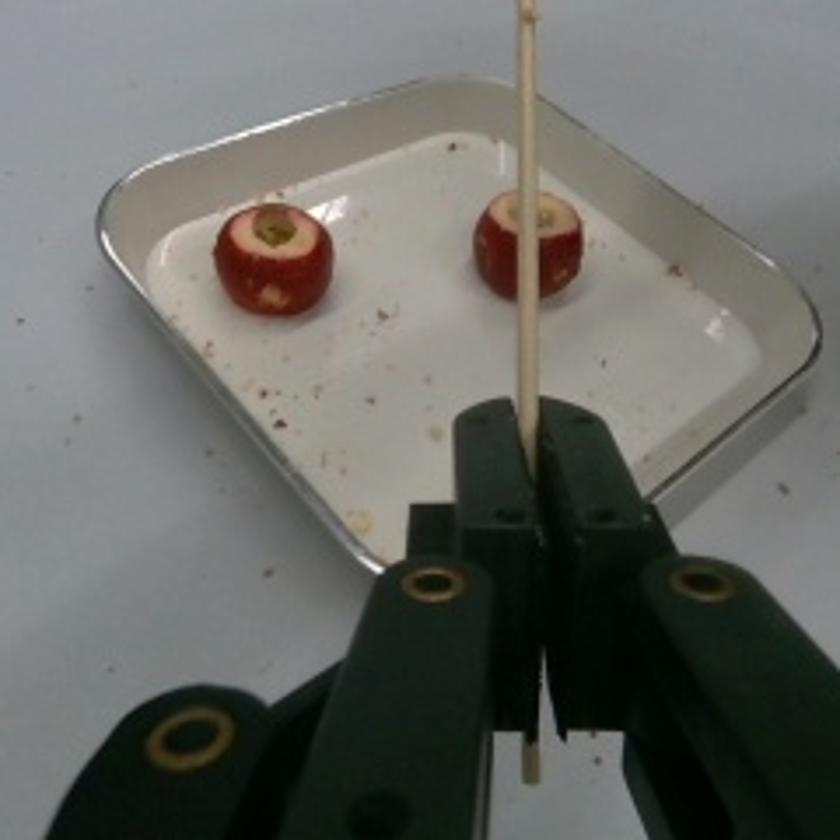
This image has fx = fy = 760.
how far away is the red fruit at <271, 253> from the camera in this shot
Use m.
about 0.182 metres
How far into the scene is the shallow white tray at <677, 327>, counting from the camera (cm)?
about 21.7 centimetres
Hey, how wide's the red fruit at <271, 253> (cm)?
about 2.8 centimetres
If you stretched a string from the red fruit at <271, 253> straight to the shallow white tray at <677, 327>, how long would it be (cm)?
about 11.4 centimetres
